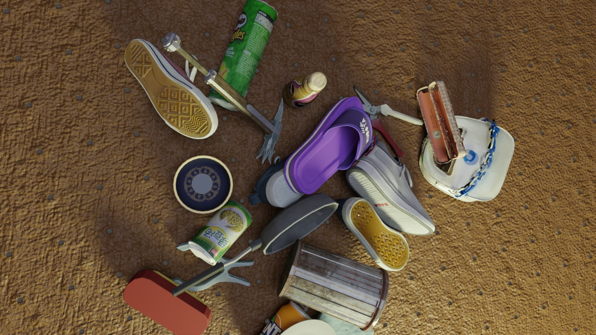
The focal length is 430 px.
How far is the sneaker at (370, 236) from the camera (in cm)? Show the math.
Opposite edges: (342, 199), (401, 269)
True size across the line of sight ≈ 20.2 cm
Apparent size = √((401 − 342)² + (269 − 199)²) = 92 px
Distance = focal length × true size / apparent size = 430 × 20.2 / 92 = 94.4 cm
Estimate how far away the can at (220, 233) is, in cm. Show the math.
Opposite edges: (245, 207), (197, 257)
True size across the line of sight ≈ 13.6 cm
Apparent size = √((245 − 197)² + (257 − 207)²) = 69 px
Distance = focal length × true size / apparent size = 430 × 13.6 / 69 = 84.8 cm
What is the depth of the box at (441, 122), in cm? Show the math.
Opposite edges: (429, 84), (451, 160)
True size across the line of sight ≈ 18.1 cm
Apparent size = √((451 − 429)² + (160 − 84)²) = 79 px
Distance = focal length × true size / apparent size = 430 × 18.1 / 79 = 98.5 cm
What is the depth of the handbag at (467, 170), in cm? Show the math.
Opposite edges: (419, 156), (512, 156)
True size across the line of sight ≈ 21.7 cm
Apparent size = 512 − 419 = 93 px
Distance = focal length × true size / apparent size = 430 × 21.7 / 93 = 100.3 cm
